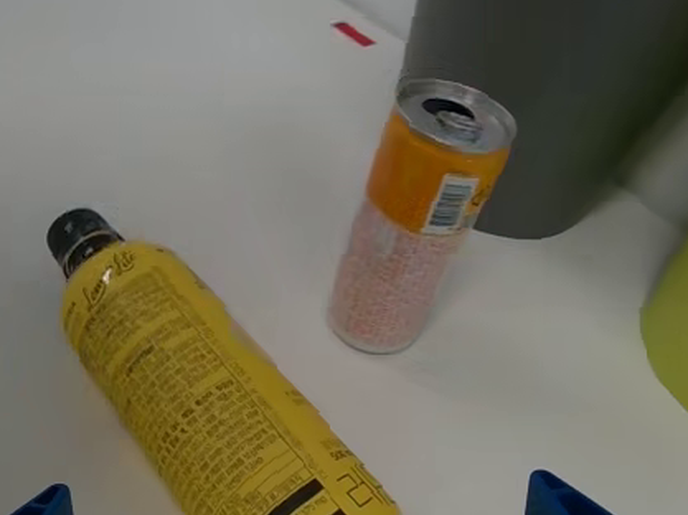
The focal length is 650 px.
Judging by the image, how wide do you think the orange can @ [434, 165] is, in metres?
Roughly 0.047 m.

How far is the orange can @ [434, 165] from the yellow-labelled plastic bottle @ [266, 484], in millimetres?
It comes to 140 mm.

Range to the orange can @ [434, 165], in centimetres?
I'd estimate 25.9 cm.

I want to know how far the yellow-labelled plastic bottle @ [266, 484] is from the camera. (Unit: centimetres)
Approximately 22.0 cm.

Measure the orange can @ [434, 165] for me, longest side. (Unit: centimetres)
I'd put the orange can @ [434, 165] at 13.7 cm.

